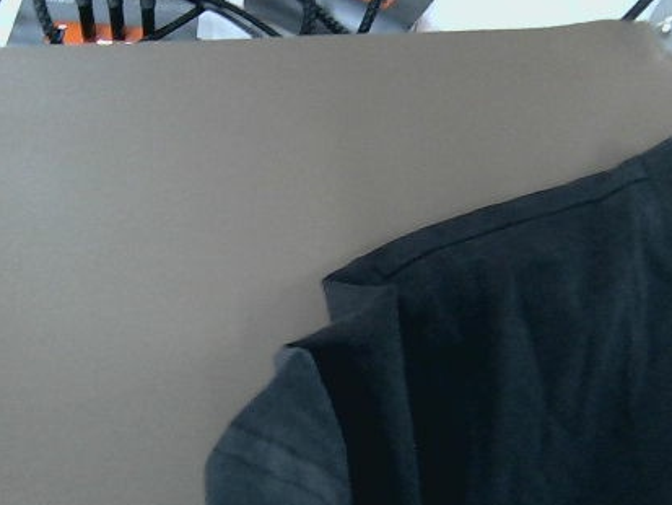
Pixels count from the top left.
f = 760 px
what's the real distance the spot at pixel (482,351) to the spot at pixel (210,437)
3.4 inches
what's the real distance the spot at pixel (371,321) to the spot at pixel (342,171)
2.7 inches
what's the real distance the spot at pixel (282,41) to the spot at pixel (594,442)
6.9 inches
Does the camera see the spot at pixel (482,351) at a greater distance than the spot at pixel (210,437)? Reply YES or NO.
YES
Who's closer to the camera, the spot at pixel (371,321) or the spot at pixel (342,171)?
the spot at pixel (371,321)
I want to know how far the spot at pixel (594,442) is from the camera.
9.4 inches
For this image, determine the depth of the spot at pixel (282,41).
11.2 inches
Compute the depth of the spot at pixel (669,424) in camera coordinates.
9.5 inches
